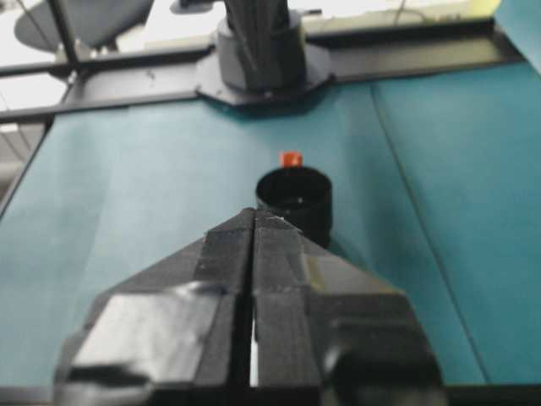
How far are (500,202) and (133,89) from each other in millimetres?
593

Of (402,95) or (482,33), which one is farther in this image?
(482,33)

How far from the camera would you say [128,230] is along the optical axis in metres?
0.56

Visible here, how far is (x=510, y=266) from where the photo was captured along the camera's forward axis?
0.48 metres

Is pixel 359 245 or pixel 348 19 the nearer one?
pixel 359 245

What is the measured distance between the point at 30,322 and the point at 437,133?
1.674ft

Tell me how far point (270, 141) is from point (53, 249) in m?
0.29

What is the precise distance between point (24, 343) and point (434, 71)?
2.203 feet

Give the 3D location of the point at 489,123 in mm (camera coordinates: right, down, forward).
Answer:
(269, -135, 679)

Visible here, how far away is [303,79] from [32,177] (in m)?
0.40

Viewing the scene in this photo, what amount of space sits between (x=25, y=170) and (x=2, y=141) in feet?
0.87

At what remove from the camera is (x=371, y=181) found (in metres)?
0.60

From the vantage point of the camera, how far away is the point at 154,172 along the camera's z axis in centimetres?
65.1

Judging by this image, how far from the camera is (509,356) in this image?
1.321 ft

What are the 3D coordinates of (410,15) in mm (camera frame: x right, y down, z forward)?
(275, -452, 1117)

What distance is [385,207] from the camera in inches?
21.98

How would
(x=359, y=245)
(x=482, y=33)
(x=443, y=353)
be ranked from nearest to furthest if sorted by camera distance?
1. (x=443, y=353)
2. (x=359, y=245)
3. (x=482, y=33)

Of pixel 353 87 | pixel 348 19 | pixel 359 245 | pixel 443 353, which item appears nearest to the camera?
pixel 443 353

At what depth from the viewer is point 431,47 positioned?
883mm

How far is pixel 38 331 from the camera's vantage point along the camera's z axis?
1.515 ft

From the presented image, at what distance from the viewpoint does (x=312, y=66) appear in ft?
2.71

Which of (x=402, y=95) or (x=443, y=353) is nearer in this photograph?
(x=443, y=353)

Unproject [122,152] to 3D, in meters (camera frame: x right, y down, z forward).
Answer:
(-0.209, -0.099, 0.696)
